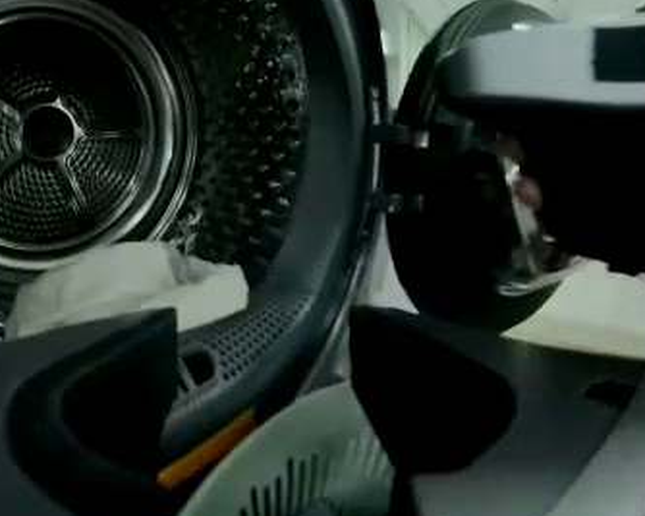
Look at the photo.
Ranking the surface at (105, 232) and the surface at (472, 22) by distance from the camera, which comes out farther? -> The surface at (105, 232).
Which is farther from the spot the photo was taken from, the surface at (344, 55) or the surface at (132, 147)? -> The surface at (132, 147).
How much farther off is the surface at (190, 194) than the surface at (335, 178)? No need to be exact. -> 0.27 m.
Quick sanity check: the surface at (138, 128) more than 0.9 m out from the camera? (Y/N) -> N.
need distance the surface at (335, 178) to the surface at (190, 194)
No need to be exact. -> 0.40 m.
